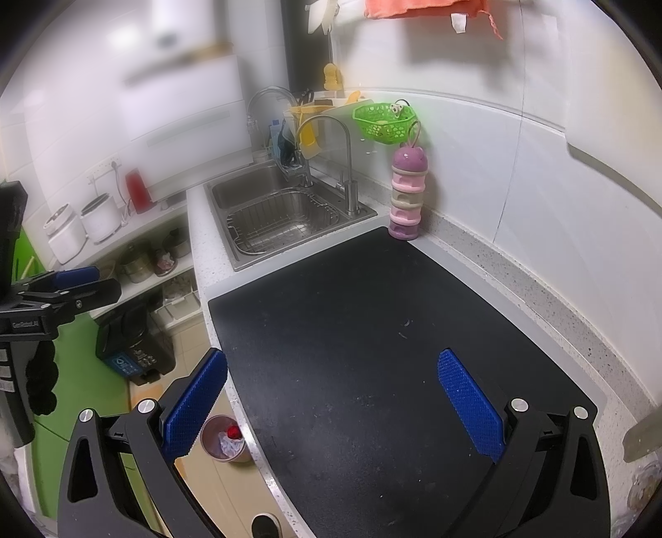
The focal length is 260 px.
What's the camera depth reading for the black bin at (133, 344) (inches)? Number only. 38.6
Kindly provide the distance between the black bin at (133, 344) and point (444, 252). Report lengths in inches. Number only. 55.8
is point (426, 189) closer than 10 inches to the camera No
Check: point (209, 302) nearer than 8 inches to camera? No
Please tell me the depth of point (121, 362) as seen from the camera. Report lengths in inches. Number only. 38.9
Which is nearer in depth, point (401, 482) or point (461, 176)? point (401, 482)
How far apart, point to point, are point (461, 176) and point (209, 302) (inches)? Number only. 22.7
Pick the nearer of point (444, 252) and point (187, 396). point (187, 396)
